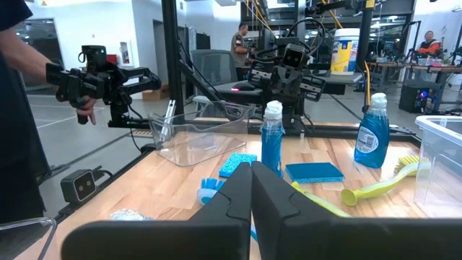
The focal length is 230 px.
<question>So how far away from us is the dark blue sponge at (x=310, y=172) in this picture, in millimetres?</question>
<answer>494mm</answer>
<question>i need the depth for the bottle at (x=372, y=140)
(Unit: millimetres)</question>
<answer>521mm</answer>
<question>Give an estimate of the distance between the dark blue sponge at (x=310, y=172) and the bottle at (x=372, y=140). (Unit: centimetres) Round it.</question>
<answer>17cm</answer>
